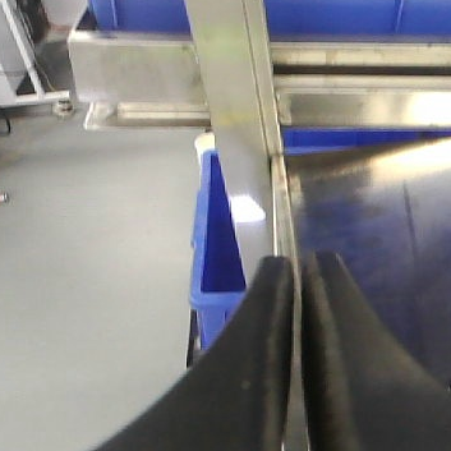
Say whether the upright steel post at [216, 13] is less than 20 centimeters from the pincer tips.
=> No.
